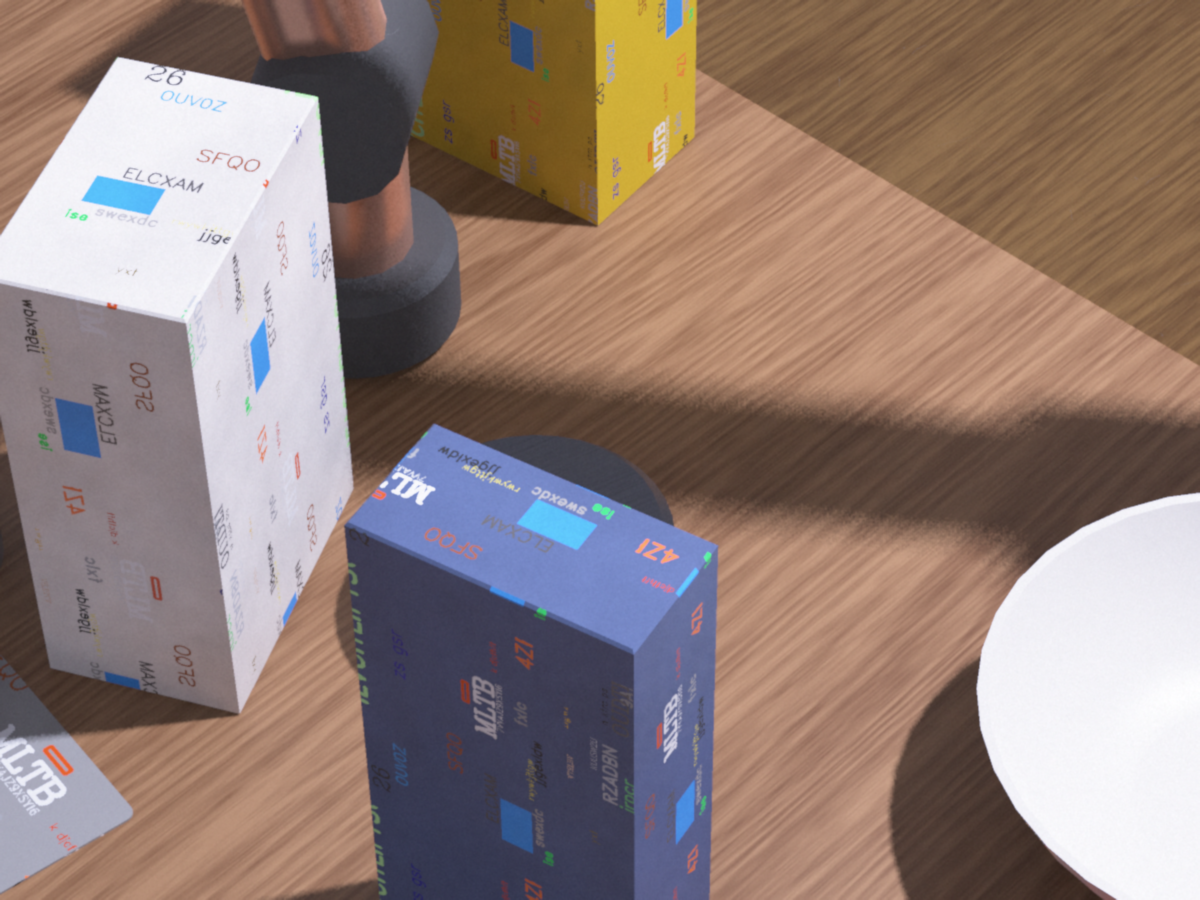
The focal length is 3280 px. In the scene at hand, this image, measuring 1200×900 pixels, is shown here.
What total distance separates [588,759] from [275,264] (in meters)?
0.198

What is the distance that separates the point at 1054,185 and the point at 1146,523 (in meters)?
1.302

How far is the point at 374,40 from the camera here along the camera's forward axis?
1.000m

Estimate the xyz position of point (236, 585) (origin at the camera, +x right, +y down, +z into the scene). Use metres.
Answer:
(-0.105, 0.039, 0.945)

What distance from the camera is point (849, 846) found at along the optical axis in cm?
93.8

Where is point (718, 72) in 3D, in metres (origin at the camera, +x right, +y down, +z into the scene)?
(0.084, -0.268, 2.331)

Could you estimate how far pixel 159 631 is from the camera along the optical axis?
957 millimetres

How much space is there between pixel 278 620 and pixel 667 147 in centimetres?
24.8

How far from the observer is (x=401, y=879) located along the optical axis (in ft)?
2.883

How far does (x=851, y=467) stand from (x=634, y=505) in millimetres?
92

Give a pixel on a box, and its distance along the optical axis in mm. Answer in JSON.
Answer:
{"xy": [174, 380], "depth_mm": 876}

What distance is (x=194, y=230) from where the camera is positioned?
88.3 cm

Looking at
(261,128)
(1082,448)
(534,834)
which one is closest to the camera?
(534,834)

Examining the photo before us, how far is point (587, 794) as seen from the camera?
31.64 inches

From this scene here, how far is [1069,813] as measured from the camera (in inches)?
36.51

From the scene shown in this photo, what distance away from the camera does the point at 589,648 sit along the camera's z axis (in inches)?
30.06

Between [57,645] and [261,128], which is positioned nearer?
[261,128]

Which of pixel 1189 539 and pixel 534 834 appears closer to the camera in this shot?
pixel 534 834
